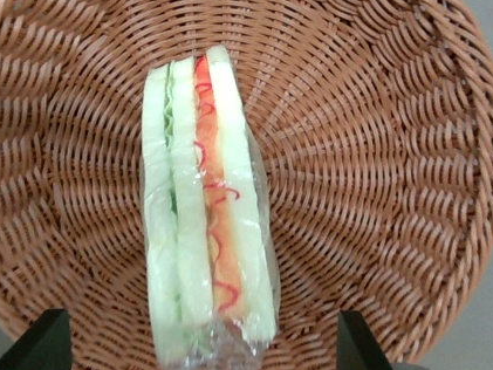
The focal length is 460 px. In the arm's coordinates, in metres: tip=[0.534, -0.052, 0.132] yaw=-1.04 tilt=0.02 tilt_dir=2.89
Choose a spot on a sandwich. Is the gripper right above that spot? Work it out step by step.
Sandwich: pixel (204, 224)
Going straight down, the gripper lands at: (208, 309)
Error right in the image ≈ -0.003 m
Error up in the image ≈ 0.026 m
Image right, in the arm's axes = (cos(yaw), sin(yaw)) = (cos(-1.04), sin(-1.04)) = (0.506, -0.862)
Image up, in the arm's axes = (-sin(yaw), cos(yaw)) = (0.862, 0.506)
Move = error right × image right + error up × image up = -0.003 × (0.506, -0.862) + 0.026 × (0.862, 0.506) = (0.021, 0.016) m
Target = tip + move = (0.534, -0.052) + (0.021, 0.016) = (0.555, -0.036) m
Length of the move = √(0.021² + 0.016²) = 0.026 m
Lined up (within 0.02 m)? 0.026 ≥ 0.02, so no
